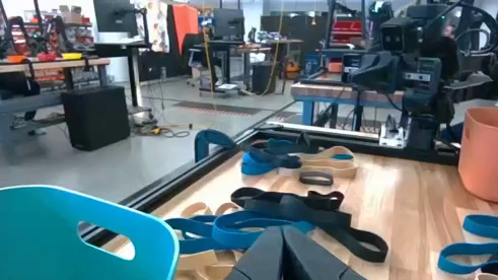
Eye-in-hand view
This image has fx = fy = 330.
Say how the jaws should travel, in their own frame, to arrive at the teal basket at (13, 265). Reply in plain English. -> The TCP reaches the teal basket after a tool-frame translation of 20.6 cm to the left, 9.6 cm down and 13.0 cm forward.
